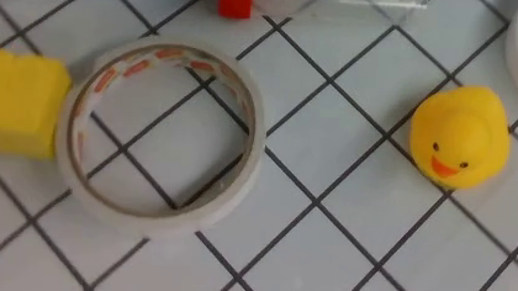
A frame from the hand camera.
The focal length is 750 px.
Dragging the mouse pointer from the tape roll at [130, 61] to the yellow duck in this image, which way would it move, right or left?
Right.
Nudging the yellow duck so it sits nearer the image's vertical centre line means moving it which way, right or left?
Left.
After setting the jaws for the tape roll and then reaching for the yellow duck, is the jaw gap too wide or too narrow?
Too wide.
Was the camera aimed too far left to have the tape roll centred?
No.
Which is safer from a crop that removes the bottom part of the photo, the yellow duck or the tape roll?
The tape roll.
